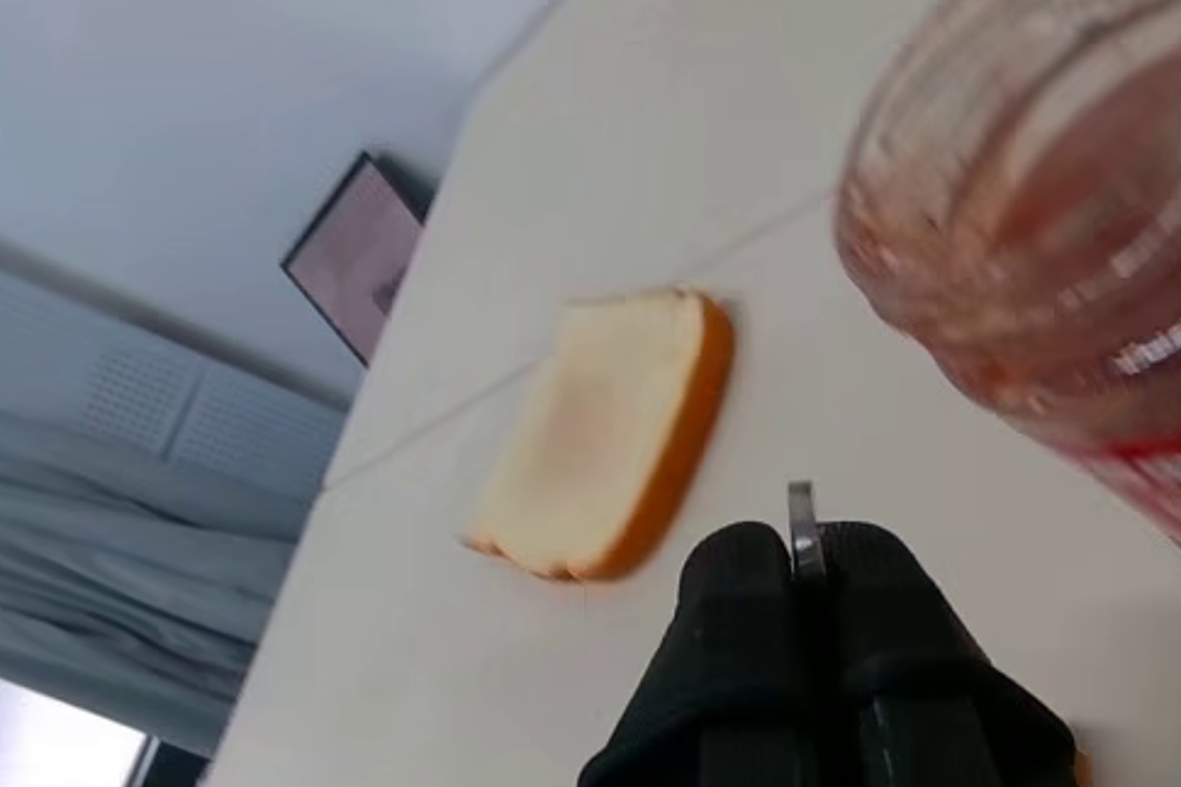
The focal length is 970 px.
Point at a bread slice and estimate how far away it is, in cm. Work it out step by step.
Position in the image: (592, 473)
Edge pixels: (547, 575), (675, 290)
Apparent size = sqrt((675 - 547)^2 + (575 - 290)^2) = 312 px
Physical size: about 10.4 cm
Depth = focal length * physical size / apparent size = 970 * 10.4 / 312 = 32.3 cm
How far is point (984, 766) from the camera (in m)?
0.06
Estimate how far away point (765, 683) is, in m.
0.07
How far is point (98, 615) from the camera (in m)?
1.36
